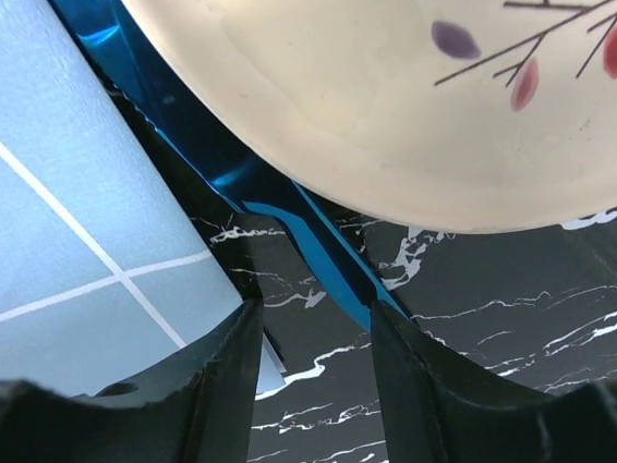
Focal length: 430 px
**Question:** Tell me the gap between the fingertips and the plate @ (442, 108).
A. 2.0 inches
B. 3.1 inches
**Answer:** B

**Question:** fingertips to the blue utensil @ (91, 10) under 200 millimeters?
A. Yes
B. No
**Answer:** A

